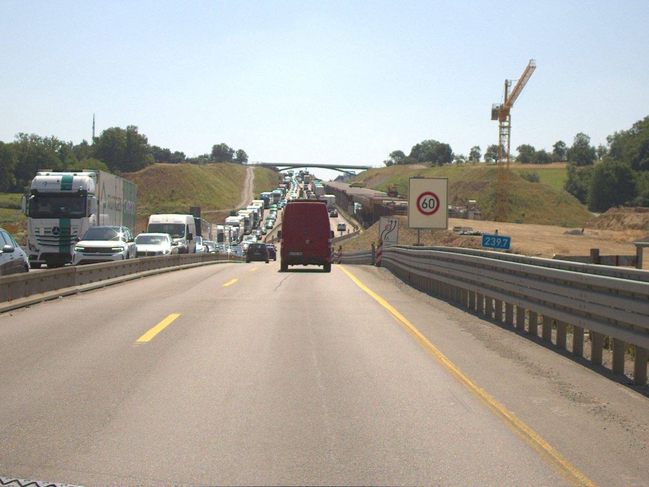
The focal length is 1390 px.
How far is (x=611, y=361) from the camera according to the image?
53.1 ft

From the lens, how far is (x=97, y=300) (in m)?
26.8

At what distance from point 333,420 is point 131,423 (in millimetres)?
1585

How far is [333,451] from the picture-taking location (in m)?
9.47

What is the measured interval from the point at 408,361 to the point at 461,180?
29832 millimetres

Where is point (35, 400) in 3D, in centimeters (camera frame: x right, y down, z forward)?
(-247, 133, 1183)

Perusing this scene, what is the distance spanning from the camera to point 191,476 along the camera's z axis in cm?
840

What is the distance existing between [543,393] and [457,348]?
4604 mm

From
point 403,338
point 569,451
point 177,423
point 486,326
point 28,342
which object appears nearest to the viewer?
point 569,451

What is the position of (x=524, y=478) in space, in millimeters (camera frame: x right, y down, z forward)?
(1240, 1449, 8665)

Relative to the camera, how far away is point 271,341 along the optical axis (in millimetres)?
18100

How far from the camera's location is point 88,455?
9119 mm

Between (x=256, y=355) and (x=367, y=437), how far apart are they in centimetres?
621

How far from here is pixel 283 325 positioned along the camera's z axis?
20672mm

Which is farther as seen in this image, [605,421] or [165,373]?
[165,373]

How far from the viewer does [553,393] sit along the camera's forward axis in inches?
519

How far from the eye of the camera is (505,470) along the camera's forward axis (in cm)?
896

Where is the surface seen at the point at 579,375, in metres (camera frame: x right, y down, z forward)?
(2.72, 1.40, 14.91)

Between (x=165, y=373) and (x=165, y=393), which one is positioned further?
(x=165, y=373)

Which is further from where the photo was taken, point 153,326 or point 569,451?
point 153,326

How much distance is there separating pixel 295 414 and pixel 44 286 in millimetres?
15077

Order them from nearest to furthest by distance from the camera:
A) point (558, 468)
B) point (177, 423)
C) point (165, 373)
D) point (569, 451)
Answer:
1. point (558, 468)
2. point (569, 451)
3. point (177, 423)
4. point (165, 373)

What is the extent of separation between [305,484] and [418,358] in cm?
830
